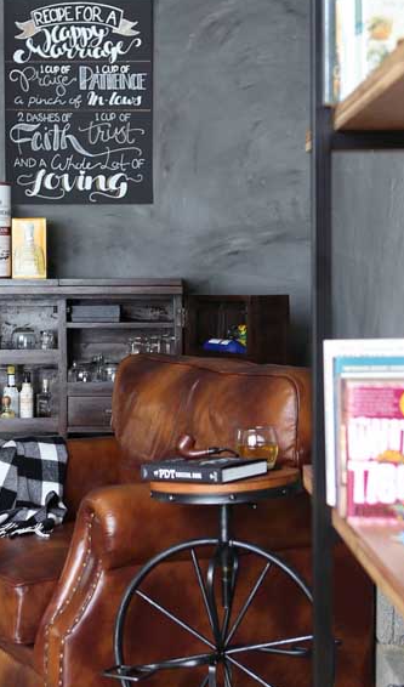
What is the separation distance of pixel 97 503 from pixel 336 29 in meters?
1.48

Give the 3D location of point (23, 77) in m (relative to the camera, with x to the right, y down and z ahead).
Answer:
(-0.79, -1.17, 5.02)

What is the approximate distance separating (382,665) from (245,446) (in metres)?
0.83

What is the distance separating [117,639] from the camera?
276 centimetres

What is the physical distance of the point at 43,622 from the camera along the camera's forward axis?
3.00 m

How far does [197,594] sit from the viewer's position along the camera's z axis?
2998 millimetres

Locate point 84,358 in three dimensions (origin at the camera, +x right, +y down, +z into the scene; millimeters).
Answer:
(-512, 65, 5019)

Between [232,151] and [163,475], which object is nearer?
[163,475]

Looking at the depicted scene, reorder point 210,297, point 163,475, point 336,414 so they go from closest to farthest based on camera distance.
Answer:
point 336,414, point 163,475, point 210,297

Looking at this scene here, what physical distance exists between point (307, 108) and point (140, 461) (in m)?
1.94

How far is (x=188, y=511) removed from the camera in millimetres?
2966

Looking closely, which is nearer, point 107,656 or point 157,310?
point 107,656

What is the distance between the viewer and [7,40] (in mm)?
5022

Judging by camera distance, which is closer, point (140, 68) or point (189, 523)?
point (189, 523)

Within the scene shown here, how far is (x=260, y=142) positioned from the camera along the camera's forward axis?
200 inches

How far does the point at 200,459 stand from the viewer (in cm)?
287

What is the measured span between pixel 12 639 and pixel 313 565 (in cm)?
147

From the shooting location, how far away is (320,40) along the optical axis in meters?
1.82

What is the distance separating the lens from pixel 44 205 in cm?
504

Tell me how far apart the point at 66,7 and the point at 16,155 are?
27.3 inches

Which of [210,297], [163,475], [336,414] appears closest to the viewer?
[336,414]

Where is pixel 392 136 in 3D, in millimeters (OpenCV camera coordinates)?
(301, -328, 1827)

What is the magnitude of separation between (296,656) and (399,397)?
1.34 meters
